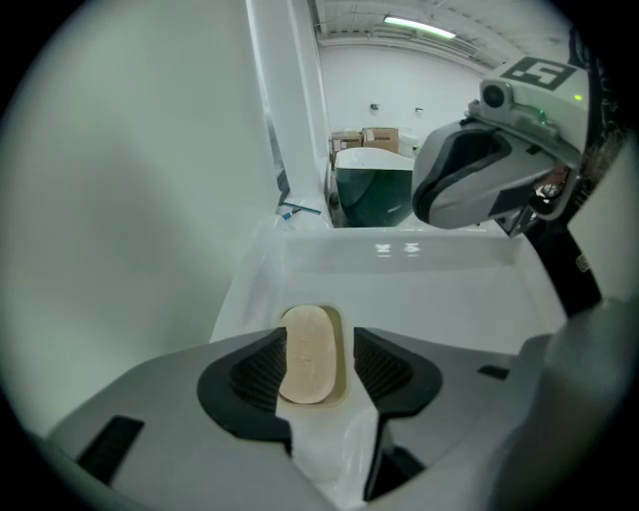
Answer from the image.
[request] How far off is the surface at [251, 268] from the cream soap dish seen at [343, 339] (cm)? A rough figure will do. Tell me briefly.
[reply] Somewhere around 12 cm.
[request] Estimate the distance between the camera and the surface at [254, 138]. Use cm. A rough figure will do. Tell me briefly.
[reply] Close to 53 cm.
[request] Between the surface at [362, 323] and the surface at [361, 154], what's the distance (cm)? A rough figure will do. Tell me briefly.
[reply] Close to 160 cm.
